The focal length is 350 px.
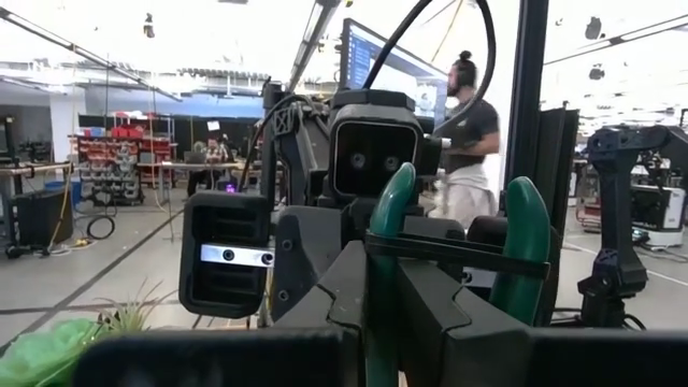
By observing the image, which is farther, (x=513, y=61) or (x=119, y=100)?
(x=119, y=100)

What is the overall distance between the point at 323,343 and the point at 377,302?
2.26 inches

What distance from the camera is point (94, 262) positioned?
314.8 cm

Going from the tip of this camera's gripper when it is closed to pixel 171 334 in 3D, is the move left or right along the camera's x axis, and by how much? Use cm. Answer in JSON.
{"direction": "left", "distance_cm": 2.8}

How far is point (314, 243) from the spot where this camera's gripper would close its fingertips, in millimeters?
52

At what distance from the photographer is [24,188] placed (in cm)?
371.8

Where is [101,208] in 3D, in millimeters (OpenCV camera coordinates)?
(-3355, 155, 4713)

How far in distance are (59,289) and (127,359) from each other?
3.441 metres

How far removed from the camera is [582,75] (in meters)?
4.825

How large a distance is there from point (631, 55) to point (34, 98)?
7.724 meters

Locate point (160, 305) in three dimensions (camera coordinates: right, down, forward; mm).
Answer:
(-1308, 766, 2425)

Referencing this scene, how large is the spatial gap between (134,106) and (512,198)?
5.808 meters

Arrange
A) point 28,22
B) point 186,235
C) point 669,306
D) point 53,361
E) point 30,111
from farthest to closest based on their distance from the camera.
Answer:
point 30,111
point 28,22
point 669,306
point 53,361
point 186,235

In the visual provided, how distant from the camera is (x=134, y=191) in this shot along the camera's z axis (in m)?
4.932

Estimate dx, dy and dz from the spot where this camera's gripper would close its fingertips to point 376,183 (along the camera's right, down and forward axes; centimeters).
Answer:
(0.6, -2.6, 8.2)

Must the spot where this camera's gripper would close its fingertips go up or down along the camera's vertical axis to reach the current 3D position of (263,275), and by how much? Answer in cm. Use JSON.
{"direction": "down", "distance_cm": 2.2}

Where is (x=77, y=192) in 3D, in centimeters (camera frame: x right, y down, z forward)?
(-349.0, -4.9, 446.5)

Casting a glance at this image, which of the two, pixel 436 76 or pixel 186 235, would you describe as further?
pixel 436 76

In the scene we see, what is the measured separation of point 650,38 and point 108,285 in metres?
6.386

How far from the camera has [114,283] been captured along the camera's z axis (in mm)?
2776

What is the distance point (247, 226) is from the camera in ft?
0.570

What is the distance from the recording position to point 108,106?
15.684 ft

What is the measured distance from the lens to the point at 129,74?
4.676 m

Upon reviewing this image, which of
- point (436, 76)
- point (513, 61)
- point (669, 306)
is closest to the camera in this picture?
point (513, 61)

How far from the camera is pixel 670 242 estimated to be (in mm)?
4044

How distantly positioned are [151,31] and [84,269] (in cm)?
313.6
